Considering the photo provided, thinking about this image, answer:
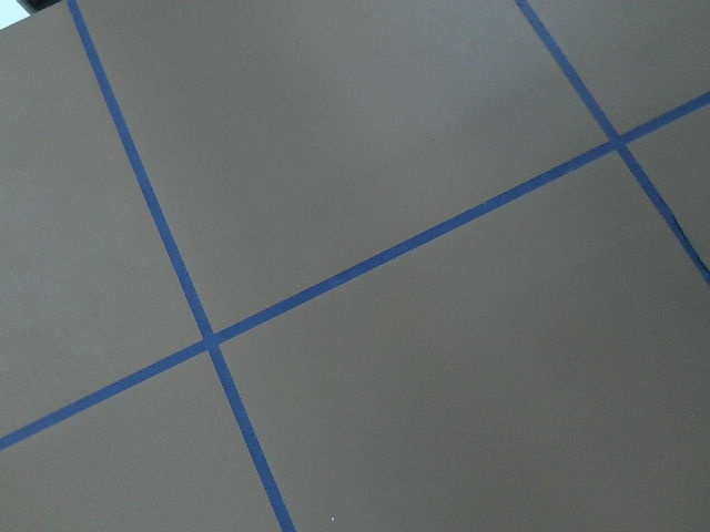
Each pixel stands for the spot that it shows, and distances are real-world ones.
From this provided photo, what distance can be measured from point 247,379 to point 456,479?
0.614 ft

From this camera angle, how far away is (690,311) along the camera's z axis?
1.384ft

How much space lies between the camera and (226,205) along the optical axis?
1.546 feet

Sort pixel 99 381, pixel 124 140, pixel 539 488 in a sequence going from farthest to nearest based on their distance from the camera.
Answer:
pixel 124 140 > pixel 99 381 > pixel 539 488

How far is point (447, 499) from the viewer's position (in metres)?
0.404

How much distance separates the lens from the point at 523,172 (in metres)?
0.459

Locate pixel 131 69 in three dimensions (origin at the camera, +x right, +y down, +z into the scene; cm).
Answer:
(-22.2, -19.8, 51.0)

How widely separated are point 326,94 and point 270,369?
260 mm

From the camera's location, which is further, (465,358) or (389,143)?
(389,143)

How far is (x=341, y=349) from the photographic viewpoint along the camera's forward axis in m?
0.436

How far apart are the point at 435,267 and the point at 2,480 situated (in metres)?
0.407

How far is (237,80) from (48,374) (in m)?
0.318

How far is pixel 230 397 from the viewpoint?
43.3 cm

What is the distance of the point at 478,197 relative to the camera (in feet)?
1.499

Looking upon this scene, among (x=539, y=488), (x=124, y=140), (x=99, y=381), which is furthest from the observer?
(x=124, y=140)

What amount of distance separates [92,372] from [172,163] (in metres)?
0.201

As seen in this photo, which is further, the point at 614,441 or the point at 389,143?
the point at 389,143

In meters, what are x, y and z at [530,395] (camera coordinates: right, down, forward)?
(0.141, 0.102, 0.416)

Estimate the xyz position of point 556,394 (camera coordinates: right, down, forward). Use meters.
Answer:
(0.161, 0.101, 0.415)

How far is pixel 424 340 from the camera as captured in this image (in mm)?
432

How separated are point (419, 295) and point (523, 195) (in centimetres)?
12.8

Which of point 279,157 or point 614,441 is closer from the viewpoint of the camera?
point 614,441

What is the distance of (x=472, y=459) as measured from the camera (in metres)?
0.409
